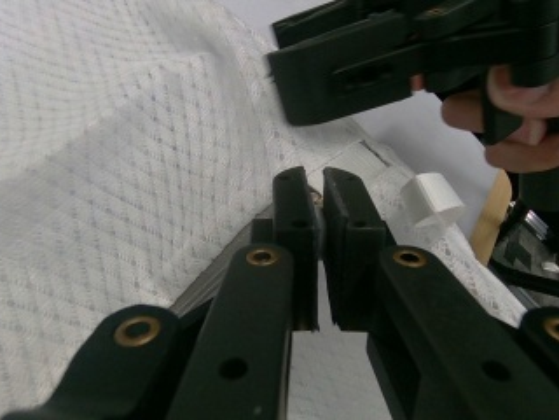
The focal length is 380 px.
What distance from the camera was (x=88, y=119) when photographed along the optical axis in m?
0.158

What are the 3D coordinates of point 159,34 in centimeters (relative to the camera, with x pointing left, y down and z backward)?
(6.1, -8.9, -19.2)

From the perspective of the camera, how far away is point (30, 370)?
125 mm

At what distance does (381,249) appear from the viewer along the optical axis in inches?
3.28

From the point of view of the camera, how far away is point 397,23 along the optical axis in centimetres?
12.3

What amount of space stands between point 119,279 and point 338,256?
0.321 ft

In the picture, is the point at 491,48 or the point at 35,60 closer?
the point at 491,48

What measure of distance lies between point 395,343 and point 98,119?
14.3cm

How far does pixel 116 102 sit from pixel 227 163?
0.053m

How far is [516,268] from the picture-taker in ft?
4.492

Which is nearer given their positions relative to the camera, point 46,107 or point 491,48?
point 491,48

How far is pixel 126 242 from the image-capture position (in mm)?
152

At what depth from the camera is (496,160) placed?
0.562ft

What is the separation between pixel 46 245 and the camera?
0.139 meters

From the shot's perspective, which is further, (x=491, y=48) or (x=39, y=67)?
(x=39, y=67)

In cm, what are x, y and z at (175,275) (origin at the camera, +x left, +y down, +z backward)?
(4.3, 2.7, -15.8)

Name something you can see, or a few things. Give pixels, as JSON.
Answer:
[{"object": "mesh cloth", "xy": [74, 175]}]
